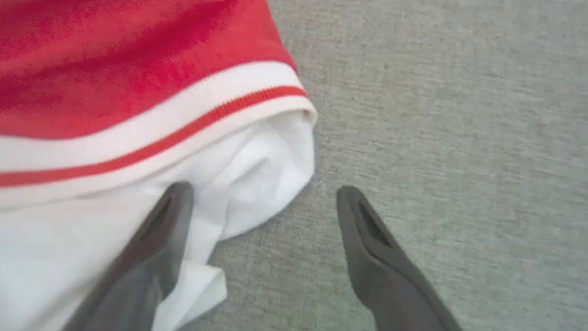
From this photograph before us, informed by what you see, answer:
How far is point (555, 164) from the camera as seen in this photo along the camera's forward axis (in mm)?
130

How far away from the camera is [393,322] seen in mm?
73

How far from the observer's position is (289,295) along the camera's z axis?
4.45 inches

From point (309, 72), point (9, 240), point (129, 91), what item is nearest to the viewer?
point (9, 240)

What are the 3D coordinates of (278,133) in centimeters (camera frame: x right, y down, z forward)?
(-0.5, -1.0, 11.8)

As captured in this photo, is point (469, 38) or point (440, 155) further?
point (469, 38)

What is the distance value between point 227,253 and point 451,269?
0.07 m

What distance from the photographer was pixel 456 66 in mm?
144

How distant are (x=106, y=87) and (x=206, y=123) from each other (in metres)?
0.04

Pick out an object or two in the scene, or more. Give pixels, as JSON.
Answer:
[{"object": "white sleeve", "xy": [21, 280]}]

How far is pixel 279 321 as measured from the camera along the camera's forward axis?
11.1cm

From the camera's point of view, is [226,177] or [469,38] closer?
[226,177]

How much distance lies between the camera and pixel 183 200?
9.6cm

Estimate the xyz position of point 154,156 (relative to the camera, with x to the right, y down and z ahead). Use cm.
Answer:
(-4.3, -0.3, 11.0)

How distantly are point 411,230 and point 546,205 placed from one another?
0.04 meters

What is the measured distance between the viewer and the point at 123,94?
11.6 centimetres

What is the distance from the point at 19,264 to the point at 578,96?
0.19 m

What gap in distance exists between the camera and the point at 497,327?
0.11m
